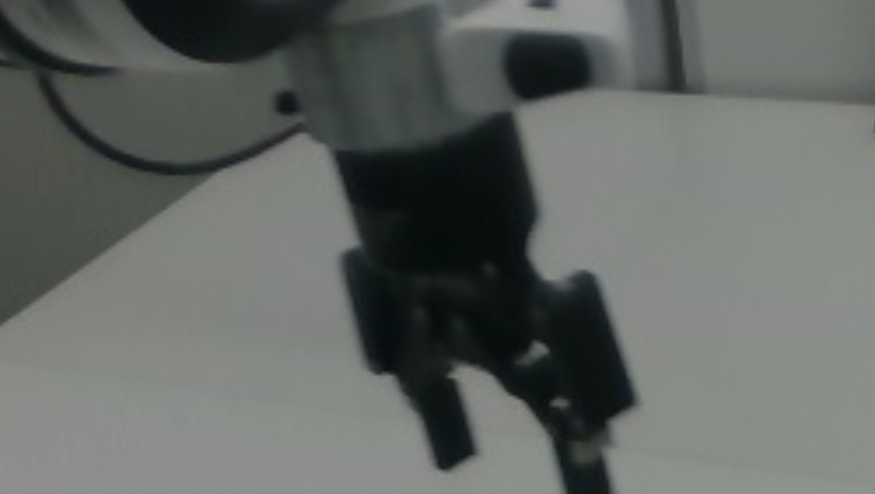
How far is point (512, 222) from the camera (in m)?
0.830
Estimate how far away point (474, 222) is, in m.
0.819
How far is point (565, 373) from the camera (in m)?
0.824
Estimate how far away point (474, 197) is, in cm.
81.6
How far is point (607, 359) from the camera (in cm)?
83.2
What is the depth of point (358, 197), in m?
0.823
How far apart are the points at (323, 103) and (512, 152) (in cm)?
7.7
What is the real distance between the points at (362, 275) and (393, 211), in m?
0.088
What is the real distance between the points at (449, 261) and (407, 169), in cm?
3.9
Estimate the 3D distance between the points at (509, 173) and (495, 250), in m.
0.030
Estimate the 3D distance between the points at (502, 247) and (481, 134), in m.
0.044
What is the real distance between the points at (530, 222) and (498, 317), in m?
0.039
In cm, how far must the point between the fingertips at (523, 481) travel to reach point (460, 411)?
4.9
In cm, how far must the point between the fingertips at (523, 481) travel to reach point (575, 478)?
5.3
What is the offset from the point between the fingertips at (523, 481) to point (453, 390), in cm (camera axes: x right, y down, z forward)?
-3.2, -4.1, 1.9
